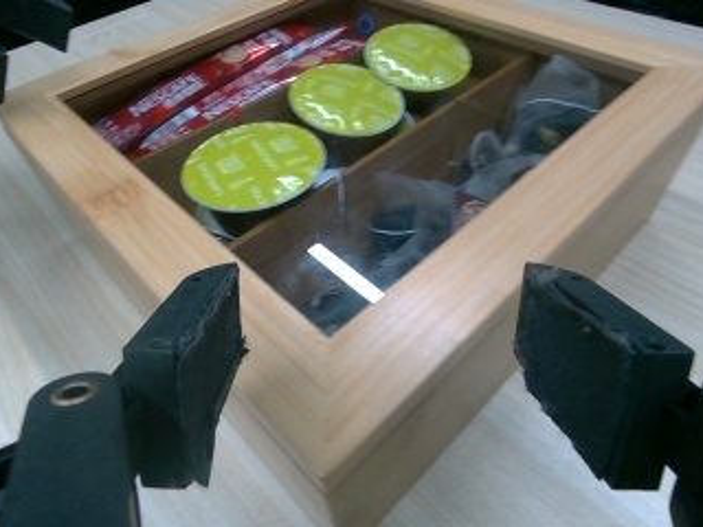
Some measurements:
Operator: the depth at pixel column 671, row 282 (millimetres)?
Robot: 234 mm
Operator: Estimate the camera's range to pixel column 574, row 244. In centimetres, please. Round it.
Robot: 15 cm
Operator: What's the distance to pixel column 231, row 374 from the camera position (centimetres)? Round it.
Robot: 10 cm
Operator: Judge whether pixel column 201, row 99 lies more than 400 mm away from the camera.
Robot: no
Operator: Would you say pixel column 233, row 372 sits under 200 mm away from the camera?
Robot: yes
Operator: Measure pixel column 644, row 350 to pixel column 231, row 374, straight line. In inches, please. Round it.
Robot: 3 in
